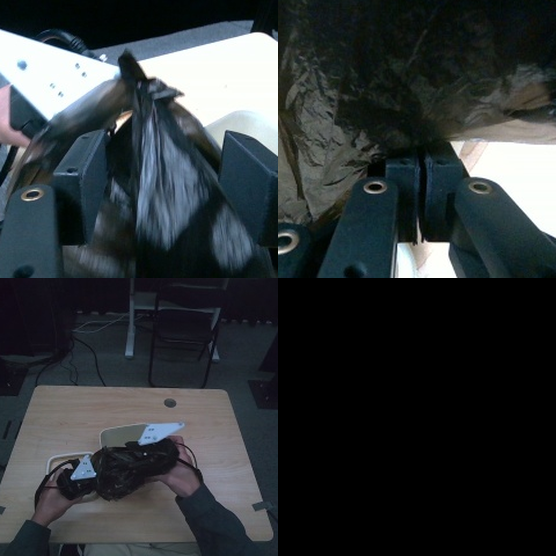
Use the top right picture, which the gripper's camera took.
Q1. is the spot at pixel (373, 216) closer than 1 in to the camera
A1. No.

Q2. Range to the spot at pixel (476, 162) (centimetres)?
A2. 20.0 cm.

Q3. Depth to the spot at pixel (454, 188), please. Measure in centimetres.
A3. 8.3 cm.

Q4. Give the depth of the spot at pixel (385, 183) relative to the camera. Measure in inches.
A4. 3.0 in.

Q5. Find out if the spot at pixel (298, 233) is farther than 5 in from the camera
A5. No.

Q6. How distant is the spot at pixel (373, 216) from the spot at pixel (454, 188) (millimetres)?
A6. 28 mm.

